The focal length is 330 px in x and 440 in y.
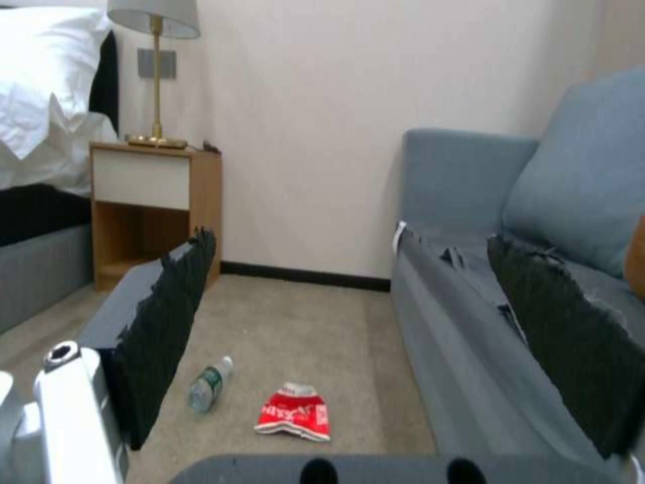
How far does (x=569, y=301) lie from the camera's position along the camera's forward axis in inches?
3.36

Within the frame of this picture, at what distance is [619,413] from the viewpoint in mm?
73

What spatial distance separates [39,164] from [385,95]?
50.28 inches

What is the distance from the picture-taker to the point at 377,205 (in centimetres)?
153.6

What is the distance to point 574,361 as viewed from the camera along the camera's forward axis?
0.084 m

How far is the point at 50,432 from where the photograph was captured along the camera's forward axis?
55 mm

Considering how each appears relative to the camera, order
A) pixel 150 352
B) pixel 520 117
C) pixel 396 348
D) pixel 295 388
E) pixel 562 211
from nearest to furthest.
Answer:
pixel 150 352
pixel 295 388
pixel 562 211
pixel 396 348
pixel 520 117

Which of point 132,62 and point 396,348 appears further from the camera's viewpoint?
point 132,62

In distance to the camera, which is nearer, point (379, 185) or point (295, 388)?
point (295, 388)

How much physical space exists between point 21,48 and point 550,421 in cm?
176.1

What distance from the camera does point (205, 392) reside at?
762mm

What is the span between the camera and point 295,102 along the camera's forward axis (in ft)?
4.916

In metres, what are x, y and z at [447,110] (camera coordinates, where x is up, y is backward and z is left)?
(0.436, -1.461, -0.557)

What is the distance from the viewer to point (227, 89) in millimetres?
1507

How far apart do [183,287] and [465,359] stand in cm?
54.5

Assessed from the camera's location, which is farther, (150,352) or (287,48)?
(287,48)

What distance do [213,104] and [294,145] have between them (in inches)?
15.83

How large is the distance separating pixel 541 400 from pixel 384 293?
48.22 inches

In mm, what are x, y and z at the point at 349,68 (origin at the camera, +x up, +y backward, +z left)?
(576, -1466, -123)

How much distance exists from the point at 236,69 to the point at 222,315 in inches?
33.07

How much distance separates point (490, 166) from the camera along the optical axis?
4.305 feet

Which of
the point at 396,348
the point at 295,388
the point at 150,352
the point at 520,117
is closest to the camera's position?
the point at 150,352

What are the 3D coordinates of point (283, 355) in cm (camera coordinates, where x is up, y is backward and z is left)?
(-26.9, -102.8, 12.0)
